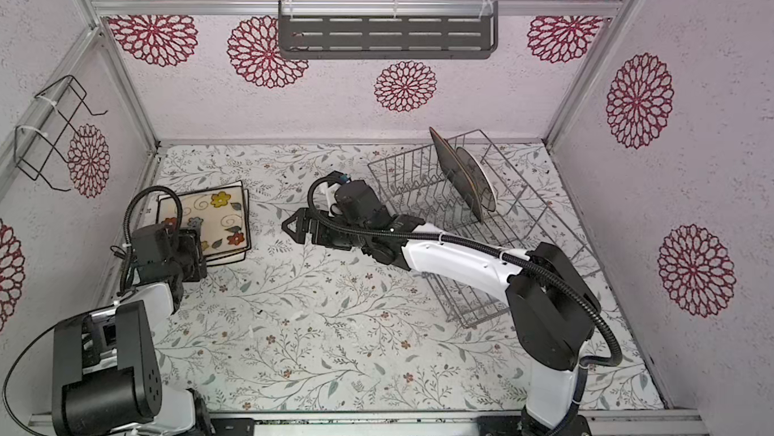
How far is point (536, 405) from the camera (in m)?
0.64
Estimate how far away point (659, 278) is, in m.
0.88
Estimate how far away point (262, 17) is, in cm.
98.8
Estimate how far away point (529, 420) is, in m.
0.67
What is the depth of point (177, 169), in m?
1.17
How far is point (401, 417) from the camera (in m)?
0.79
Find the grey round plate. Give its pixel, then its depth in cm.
(479, 177), 91.7 cm
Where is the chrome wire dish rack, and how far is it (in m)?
(465, 184), 1.047 m
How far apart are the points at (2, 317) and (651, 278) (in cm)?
126.0
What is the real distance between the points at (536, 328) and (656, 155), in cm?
64.2
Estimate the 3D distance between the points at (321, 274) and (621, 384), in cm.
63.7
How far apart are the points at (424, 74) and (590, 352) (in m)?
0.74
